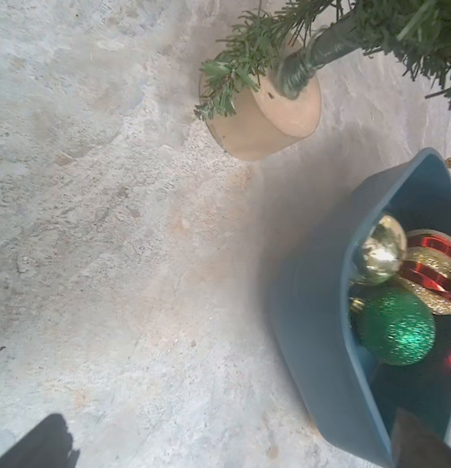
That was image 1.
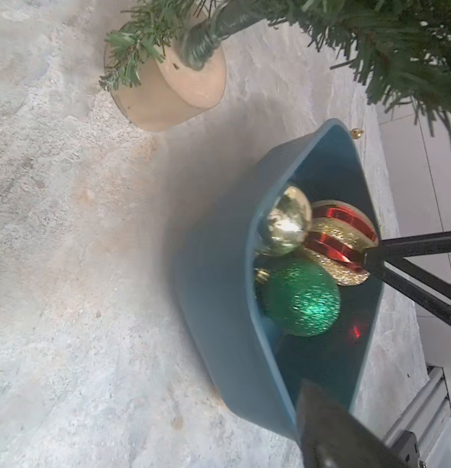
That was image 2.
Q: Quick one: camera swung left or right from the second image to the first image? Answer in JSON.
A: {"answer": "left"}
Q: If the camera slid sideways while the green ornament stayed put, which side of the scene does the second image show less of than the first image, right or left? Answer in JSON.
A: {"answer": "left"}
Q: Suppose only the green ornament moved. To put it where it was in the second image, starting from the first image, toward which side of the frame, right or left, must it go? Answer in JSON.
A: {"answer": "left"}
